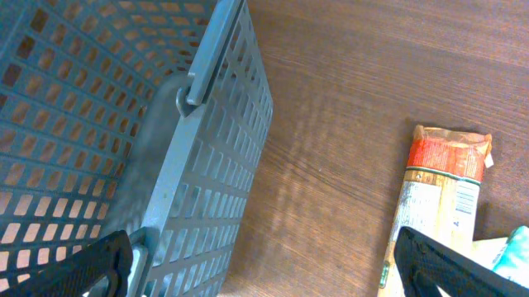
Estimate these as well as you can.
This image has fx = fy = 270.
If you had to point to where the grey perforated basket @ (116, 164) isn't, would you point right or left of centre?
right
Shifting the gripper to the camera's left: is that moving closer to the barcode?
no
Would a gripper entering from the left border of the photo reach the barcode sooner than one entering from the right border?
no
